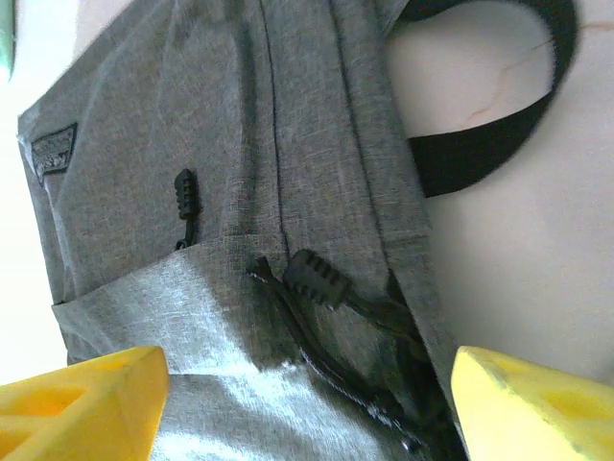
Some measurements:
As seen from the camera, a string stretched from the gripper to the strap @ column 490, row 144 would run in which direction, left or right?
Right
If this photo were rotated a quarter turn anticlockwise, which part would the bag @ column 193, row 144 end up in, top or bottom?
Bottom
If the bag @ column 193, row 144 must leave the photo by the nearest side, which way does it travel, left or right?
Left
